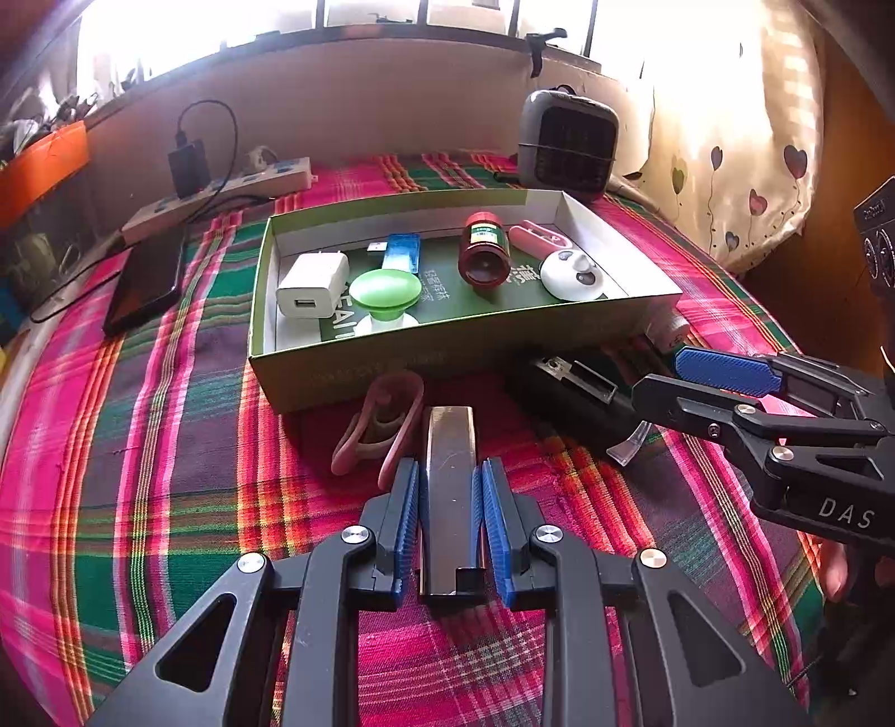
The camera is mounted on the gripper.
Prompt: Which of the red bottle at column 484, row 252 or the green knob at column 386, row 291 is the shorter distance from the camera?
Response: The nearer one is the green knob.

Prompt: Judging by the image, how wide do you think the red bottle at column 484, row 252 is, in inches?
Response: It measures about 1.1 in.

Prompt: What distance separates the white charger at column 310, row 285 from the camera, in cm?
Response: It's about 16.5 cm away.

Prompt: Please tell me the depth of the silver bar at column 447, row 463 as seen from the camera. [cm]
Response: It's 12.0 cm away.

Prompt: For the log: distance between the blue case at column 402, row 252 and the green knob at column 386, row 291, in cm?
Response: I'd say 6.5 cm.

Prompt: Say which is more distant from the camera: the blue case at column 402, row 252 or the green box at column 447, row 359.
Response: The blue case is farther.

